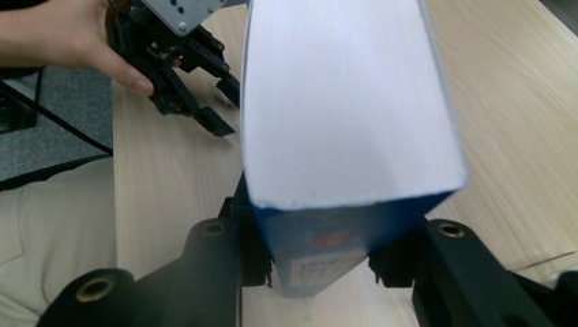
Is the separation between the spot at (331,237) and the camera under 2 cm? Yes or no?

no

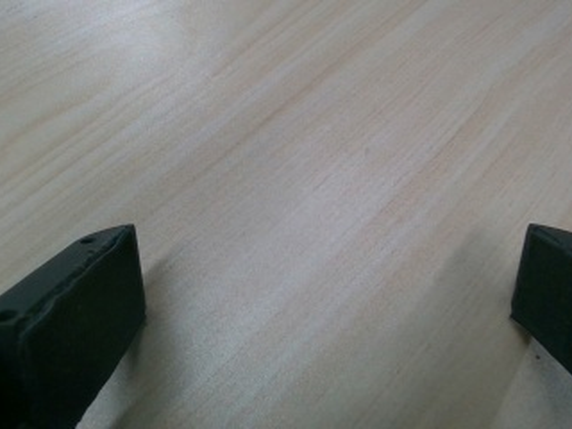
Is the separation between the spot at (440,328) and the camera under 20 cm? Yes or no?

yes

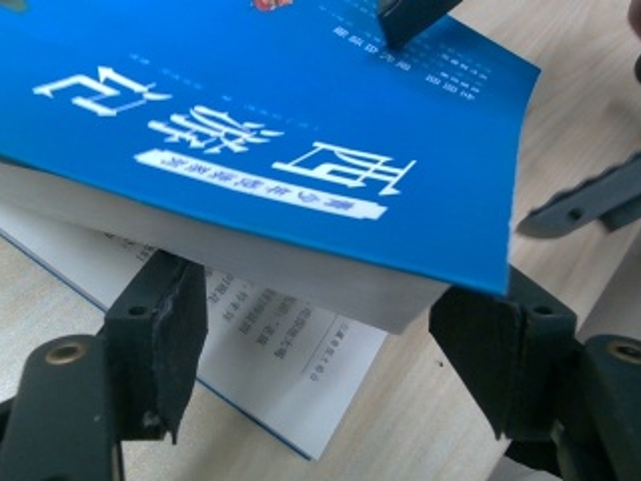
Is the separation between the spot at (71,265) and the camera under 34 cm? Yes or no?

yes

